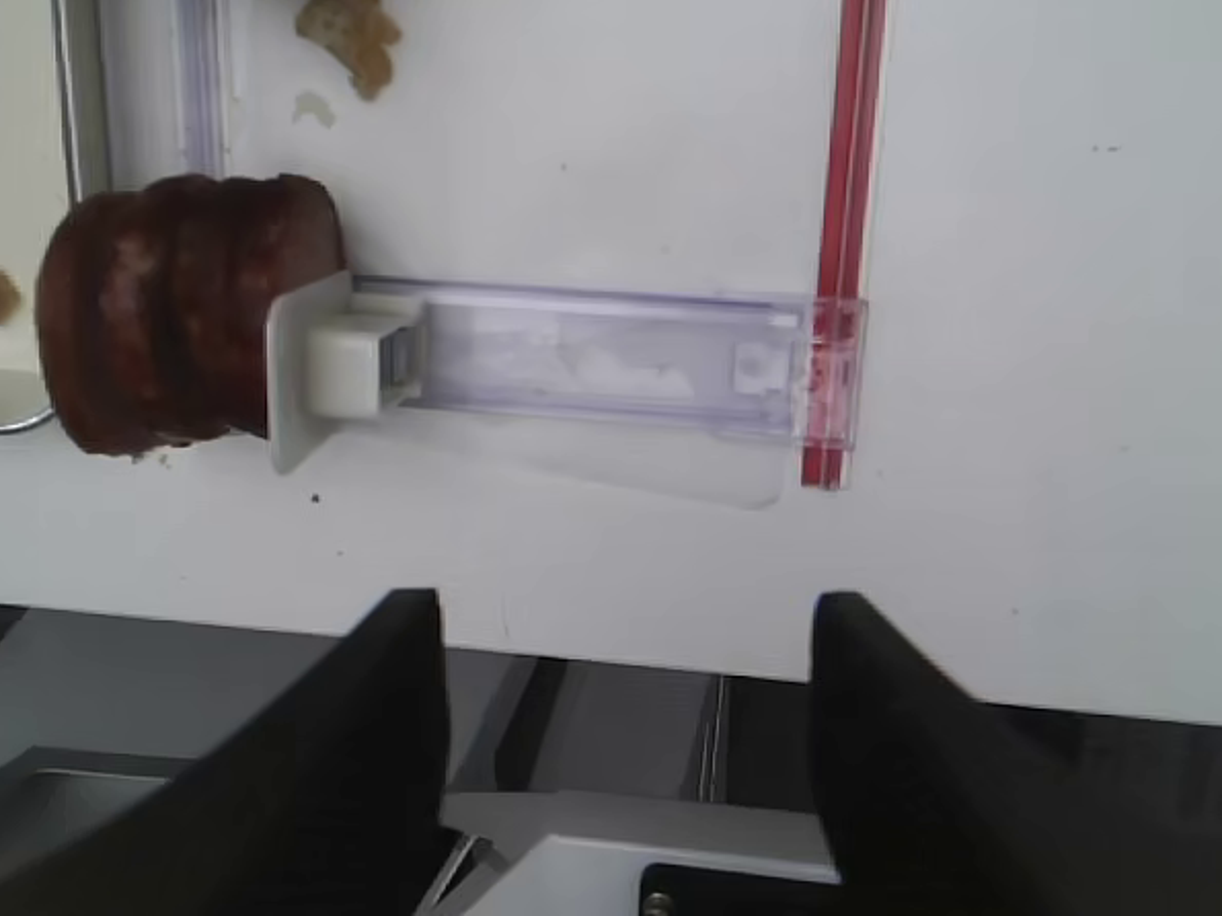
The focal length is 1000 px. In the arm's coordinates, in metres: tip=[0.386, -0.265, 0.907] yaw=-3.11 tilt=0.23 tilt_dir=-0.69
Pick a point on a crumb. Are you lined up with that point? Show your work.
Crumb: at (348, 23)
Going straight down, the gripper lands at: (719, 394)
Offset right in the image ≈ -0.094 m
Offset up in the image ≈ 0.089 m
Image right, in the arm's axes = (cos(yaw), sin(yaw)) = (cos(-3.11), sin(-3.11)) = (-1.000, -0.032)
Image up, in the arm's axes = (-sin(yaw), cos(yaw)) = (0.032, -1.000)
Move = offset right × image right + offset up × image up = -0.094 × (-1.000, -0.032) + 0.089 × (0.032, -1.000) = (0.097, -0.086) m
Goal = tip + move = (0.386, -0.265) + (0.097, -0.086) = (0.483, -0.351) m
Distance to move = √(0.097² + (-0.086)²) = 0.130 m
Lined up (within 0.02 m)? 0.130 ≥ 0.02, so no
